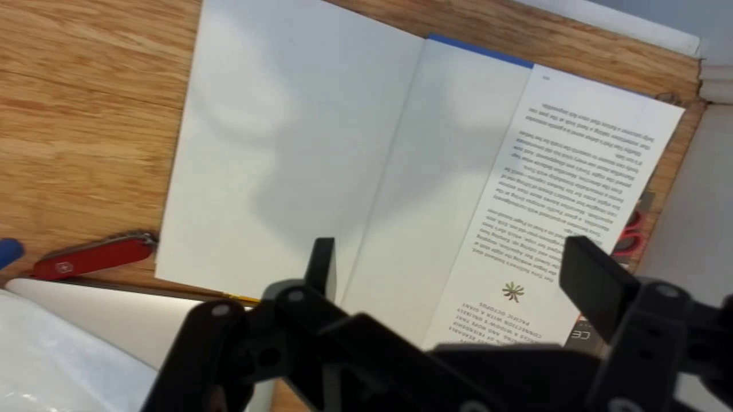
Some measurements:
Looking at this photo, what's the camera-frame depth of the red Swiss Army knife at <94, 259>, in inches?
That's 13.1 in.
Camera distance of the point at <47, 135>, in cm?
Estimated at 30.9 cm.
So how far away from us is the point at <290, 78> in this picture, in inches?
Estimated at 12.4 in.
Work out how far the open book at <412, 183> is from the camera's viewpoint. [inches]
Approximately 13.3 in.
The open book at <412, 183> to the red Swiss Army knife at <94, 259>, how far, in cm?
Close to 25.8 cm.
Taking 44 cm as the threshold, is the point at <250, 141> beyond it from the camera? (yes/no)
No.
